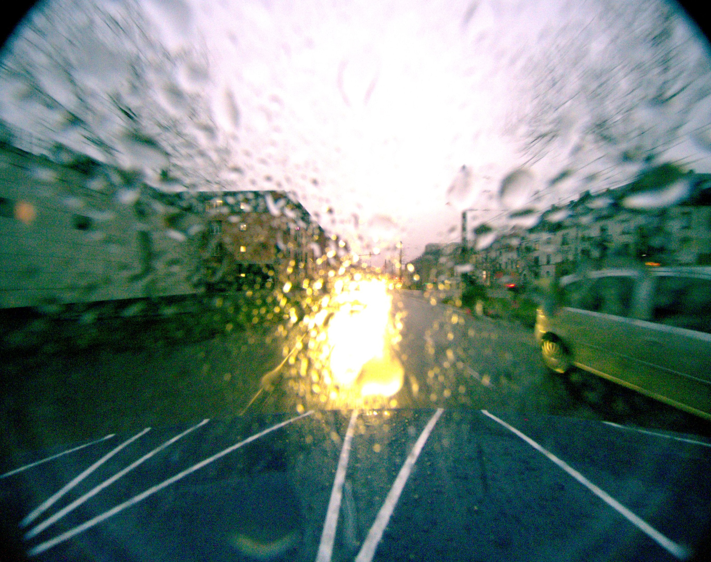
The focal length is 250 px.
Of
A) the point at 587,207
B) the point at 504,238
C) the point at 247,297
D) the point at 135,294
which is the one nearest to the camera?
the point at 135,294

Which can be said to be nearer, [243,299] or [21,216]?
[21,216]

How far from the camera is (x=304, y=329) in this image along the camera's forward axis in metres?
8.61

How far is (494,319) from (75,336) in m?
13.0

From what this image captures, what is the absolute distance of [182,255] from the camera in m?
15.9

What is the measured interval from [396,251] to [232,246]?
1149 inches

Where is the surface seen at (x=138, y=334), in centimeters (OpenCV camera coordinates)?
(-536, 123, 613)

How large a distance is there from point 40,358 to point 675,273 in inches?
1980

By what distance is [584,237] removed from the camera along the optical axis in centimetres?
4446

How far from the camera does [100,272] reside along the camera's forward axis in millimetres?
11081

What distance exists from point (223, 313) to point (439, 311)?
33.3 ft

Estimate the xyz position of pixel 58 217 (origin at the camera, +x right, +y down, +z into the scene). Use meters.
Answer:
(-11.46, -2.54, 9.60)

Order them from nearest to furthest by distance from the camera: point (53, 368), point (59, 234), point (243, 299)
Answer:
point (53, 368), point (59, 234), point (243, 299)

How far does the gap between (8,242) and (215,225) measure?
1197 inches

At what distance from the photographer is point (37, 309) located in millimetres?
8992

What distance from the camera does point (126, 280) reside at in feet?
40.3

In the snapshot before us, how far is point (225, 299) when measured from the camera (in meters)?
18.6

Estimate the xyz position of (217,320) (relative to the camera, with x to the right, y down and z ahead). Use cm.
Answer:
(-469, 125, 842)

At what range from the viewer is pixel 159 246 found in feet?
46.4

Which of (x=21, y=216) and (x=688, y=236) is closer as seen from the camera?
(x=21, y=216)

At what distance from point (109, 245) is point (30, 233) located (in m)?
2.67

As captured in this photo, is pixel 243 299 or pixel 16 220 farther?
pixel 243 299

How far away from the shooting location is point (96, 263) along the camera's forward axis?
1096 centimetres
